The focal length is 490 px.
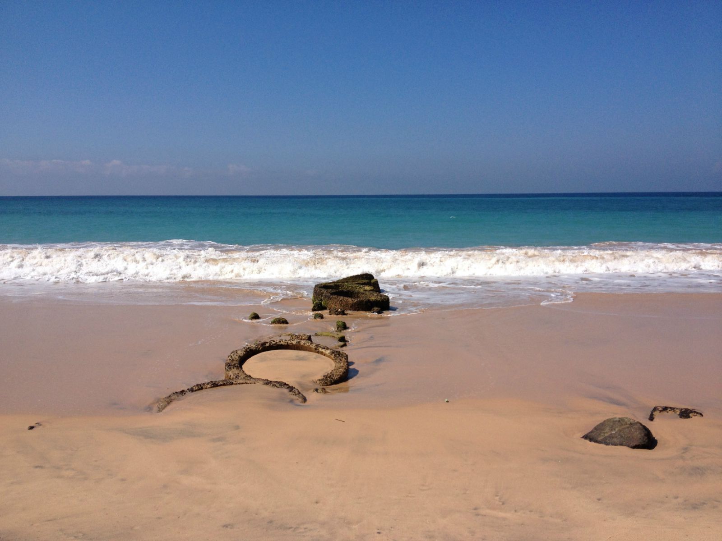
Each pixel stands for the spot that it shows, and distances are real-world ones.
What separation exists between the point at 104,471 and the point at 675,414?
445cm

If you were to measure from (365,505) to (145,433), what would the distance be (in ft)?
6.30

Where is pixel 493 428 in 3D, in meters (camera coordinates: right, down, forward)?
(1.05, 1.26, 3.91)

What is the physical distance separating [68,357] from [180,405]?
228cm

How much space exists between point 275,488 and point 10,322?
250 inches

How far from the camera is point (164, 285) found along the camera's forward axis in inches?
416

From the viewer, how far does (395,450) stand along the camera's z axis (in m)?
3.53

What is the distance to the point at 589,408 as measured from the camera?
441 cm

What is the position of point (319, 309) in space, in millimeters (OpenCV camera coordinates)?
(-699, 654, 8234)

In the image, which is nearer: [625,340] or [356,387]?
[356,387]

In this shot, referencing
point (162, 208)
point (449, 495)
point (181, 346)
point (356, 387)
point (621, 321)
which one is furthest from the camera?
point (162, 208)

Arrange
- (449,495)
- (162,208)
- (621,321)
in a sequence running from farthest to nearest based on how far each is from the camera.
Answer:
(162,208), (621,321), (449,495)

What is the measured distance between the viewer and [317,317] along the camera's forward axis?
7.76 meters

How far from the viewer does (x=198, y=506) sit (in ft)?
9.19

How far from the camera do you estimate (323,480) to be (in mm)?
3094

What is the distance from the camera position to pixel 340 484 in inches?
120

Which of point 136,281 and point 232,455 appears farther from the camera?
point 136,281

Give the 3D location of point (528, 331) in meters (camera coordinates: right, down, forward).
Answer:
(2.35, 0.85, 6.89)

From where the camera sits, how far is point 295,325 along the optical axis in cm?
735

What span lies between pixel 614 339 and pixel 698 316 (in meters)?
2.25

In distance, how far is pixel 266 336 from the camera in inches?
264

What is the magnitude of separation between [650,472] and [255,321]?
5483 millimetres

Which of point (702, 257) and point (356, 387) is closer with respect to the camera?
point (356, 387)
